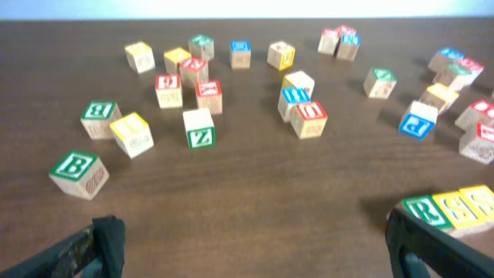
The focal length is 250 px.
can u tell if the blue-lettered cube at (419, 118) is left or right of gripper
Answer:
Right
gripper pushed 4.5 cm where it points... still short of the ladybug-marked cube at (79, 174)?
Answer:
Yep
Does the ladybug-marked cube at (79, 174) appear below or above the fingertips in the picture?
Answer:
Above
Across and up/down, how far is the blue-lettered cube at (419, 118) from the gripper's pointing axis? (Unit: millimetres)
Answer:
Right 211 mm / down 38 mm
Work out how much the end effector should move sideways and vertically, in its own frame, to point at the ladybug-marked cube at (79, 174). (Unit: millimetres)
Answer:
Left 145 mm / down 51 mm
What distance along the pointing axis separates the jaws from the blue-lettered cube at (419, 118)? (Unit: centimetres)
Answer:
21.4 cm
